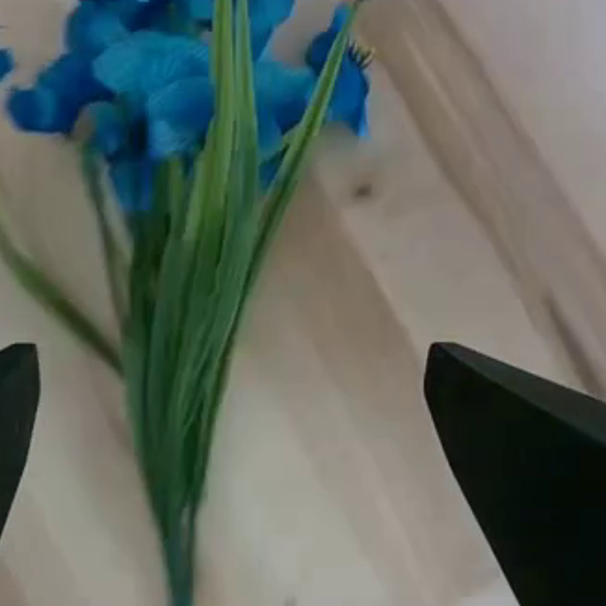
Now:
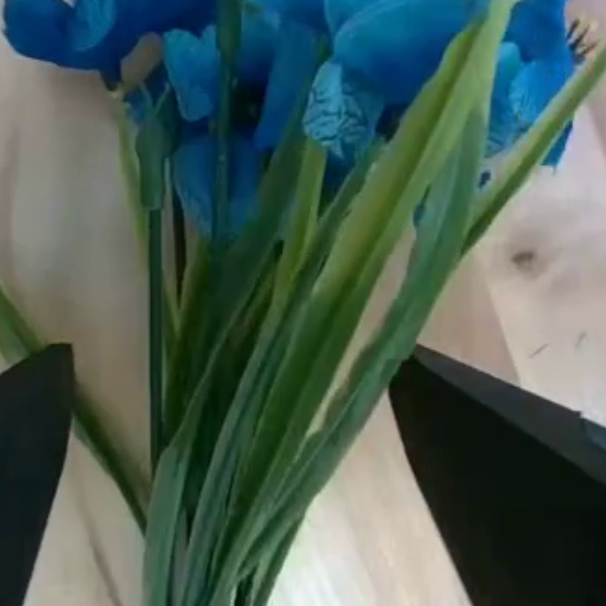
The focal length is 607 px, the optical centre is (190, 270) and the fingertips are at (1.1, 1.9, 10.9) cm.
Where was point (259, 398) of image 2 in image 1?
[168, 304]
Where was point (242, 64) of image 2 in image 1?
[131, 119]
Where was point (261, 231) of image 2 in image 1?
[156, 210]
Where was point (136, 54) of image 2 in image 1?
[83, 117]
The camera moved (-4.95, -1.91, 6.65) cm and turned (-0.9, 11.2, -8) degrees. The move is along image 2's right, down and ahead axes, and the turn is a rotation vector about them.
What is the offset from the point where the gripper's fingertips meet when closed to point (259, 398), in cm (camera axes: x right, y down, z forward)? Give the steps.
Match in image 1: (168, 304)
Lens distortion: small
With the camera's turn undone = (168, 304) rotated by (0.9, -11.2, 8) degrees = (43, 283)
Parallax in x = 43 - 259 = -216 px
Pixels from centre = 43 - 190 = -147 px
Depth = (focal length · move right - pixels from centre · move ahead) / parallax = (607 · (-4.95) - (-147) · 6.65) / (-216) = (-3004.65 - (-977.55)) / (-216) = -2027.1 / (-216) = 9.4 cm
Right of the camera = (x - centre x) · depth / focal length = (259 - 190) · 9.4 / 607 = 1.1 cm
Down from the camera = (y - centre y) · depth / focal length = (398 - 270) · 9.4 / 607 = 2.0 cm
Offset = (right, down, depth) - fingertips = (1.1, 2.0, 9.4) - (1.1, 1.9, 10.9) = (0.0, 0.1, -1.5) cm
Would closing now pinch that exact spot? yes
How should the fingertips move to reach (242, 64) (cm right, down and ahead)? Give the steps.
Match in image 1: (131, 119)
Lens distortion: small
With the camera's turn undone = (131, 119) rotated by (0.9, -11.2, 8) degrees = (31, 88)
Parallax in x = 31 - 242 = -211 px
Pixels from centre = 31 - 190 = -159 px
Depth = (focal length · move right - pixels from centre · move ahead) / parallax = (607 · (-4.95) - (-159) · 6.65) / (-211) = (-3004.65 - (-1057.35)) / (-211) = -1947.3 / (-211) = 9.2 cm
Right of the camera = (x - centre x) · depth / focal length = (242 - 190) · 9.2 / 607 = 0.8 cm
Down from the camera = (y - centre y) · depth / focal length = (64 - 270) · 9.2 / 607 = -3.1 cm
Offset = (right, down, depth) - fingertips = (0.8, -3.1, 9.2) - (1.1, 1.9, 10.9) = (-0.3, -5.0, -1.7) cm
Would closing now pinch that exact spot? no
